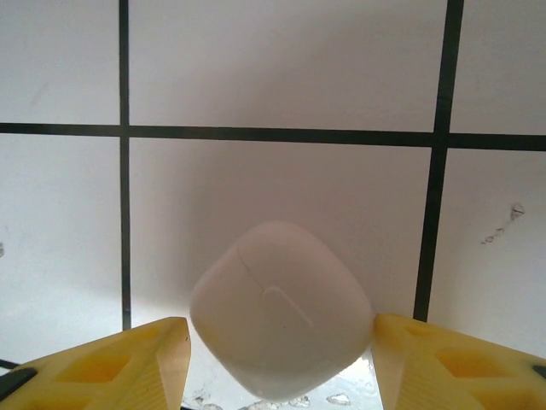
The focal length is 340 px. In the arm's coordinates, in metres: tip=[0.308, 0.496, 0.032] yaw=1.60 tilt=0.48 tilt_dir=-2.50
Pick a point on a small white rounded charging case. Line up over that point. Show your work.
Small white rounded charging case: pixel (283, 315)
Spot straight below the gripper: (280, 333)
Error right in the picture ≈ 0.001 m
Error up in the picture ≈ 0.005 m
Picture right, in the arm's axes = (cos(yaw), sin(yaw)) = (cos(1.60), sin(1.60)) = (-0.029, 1.000)
Picture up, in the arm's axes = (-sin(yaw), cos(yaw)) = (-1.000, -0.029)
Move = error right * picture right + error up * picture up = 0.001 * (-0.029, 1.000) + 0.005 * (-1.000, -0.029) = (-0.005, 0.001) m
Goal = tip + move = (0.308, 0.496) + (-0.005, 0.001) = (0.303, 0.497) m
Length of the move = sqrt((-0.005)^2 + 0.001^2) = 0.005 m
Lined up before the move (within 0.02 m)? 0.005 < 0.02, so yes
